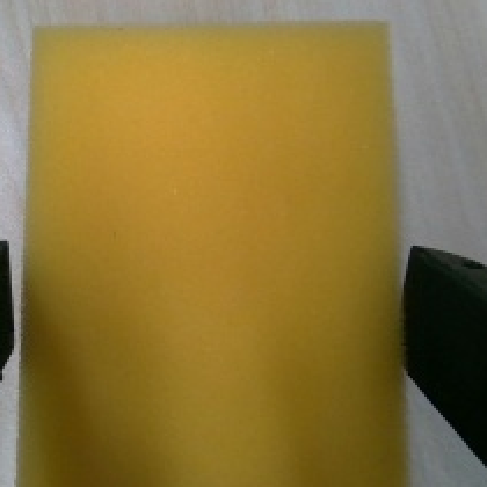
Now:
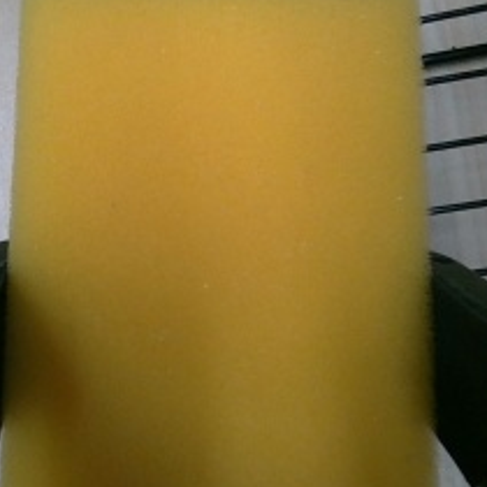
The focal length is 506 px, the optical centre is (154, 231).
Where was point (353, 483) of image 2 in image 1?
out of view
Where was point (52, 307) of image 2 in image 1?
moved
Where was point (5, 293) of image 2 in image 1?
on the gripper
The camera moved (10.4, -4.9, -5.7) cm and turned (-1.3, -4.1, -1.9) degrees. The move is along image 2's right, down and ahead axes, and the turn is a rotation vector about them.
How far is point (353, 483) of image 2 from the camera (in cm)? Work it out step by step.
In image 1: out of view, so can't triangulate
Depth ≈ 6.6 cm
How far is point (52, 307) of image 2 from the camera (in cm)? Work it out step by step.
In image 1: it moved, so can't triangulate
Depth ≈ 6.9 cm
